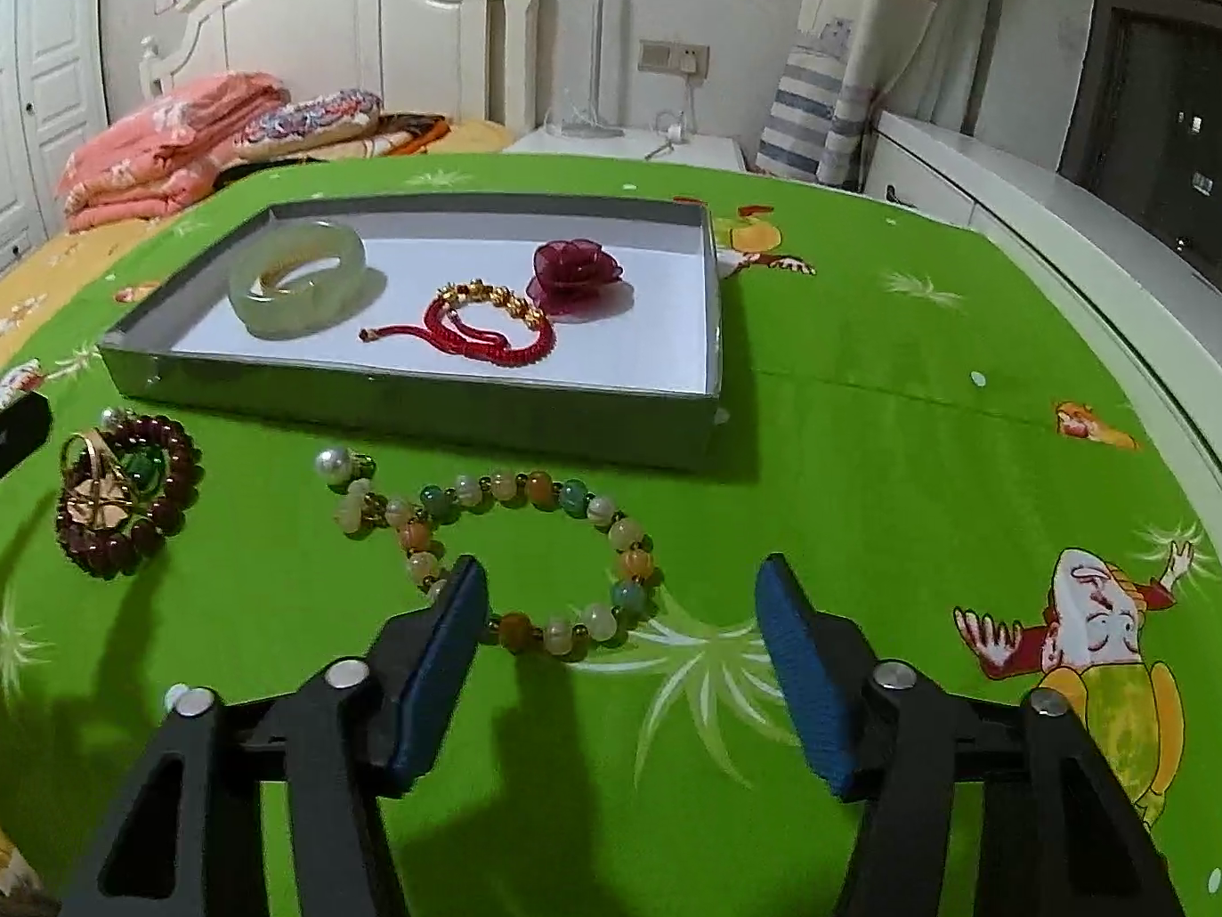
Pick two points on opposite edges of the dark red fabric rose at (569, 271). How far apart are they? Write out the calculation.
Actual span ≈ 4.0 cm
Edge pixels: (533, 301), (600, 246)
Span in pixels = √((600 - 533)² + (301 - 246)²) = 87 px
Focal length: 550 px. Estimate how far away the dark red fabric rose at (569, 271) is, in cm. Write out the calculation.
Depth = focal length × actual span / span in pixels = 550 × 4.0 / 87 = 25.3 cm
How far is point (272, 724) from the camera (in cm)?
6.2
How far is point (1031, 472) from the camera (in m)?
0.189
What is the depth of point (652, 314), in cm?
25.2
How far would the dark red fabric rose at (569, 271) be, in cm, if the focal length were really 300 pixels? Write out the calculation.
Depth = focal length × actual span / span in pixels = 300 × 4.0 / 87 = 13.8 cm
